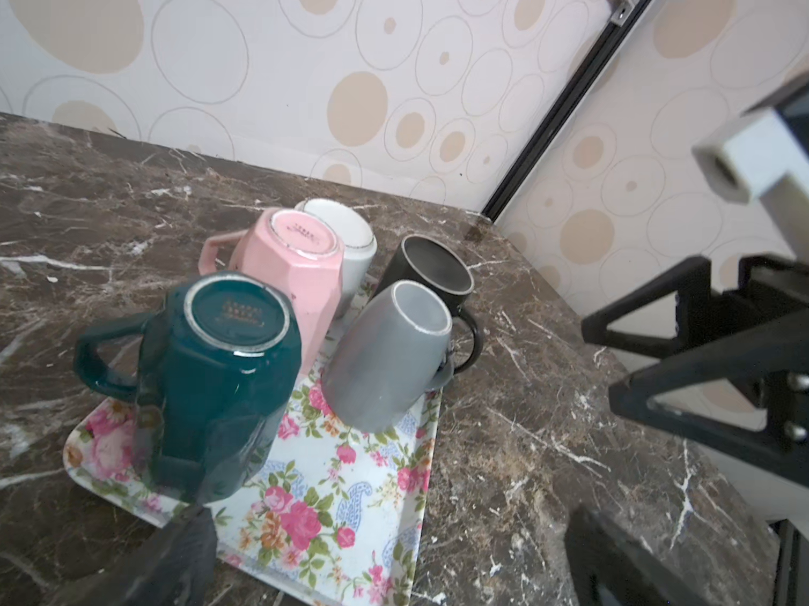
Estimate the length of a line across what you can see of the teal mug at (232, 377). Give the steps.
Real size ≈ 9.0 cm
Endpoints: (136, 421), (301, 347)
Size in the image = √((301 - 136)² + (421 - 347)²) = 181 px
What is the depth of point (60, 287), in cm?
26.2
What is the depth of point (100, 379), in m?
0.21
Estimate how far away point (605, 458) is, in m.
0.43
